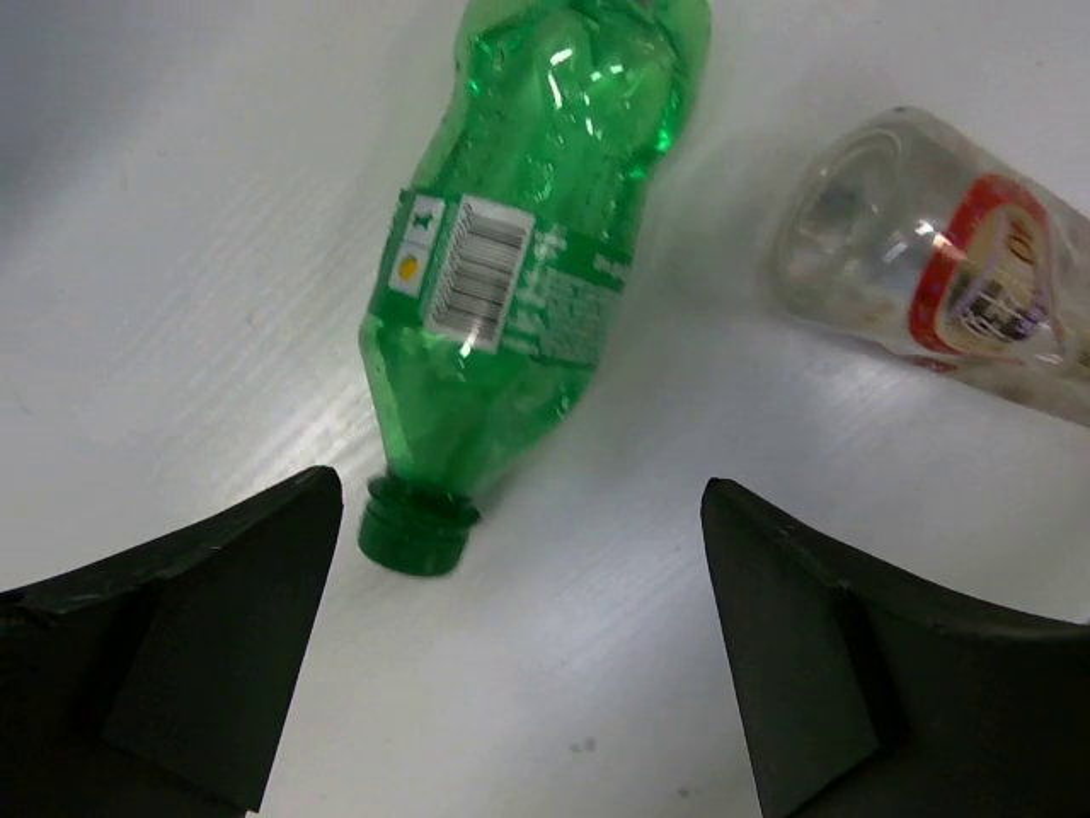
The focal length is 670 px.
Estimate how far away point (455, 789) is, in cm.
23.1
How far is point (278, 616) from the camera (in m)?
0.117
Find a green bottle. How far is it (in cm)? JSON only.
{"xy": [516, 220], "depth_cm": 14.5}
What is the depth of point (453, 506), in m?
0.176
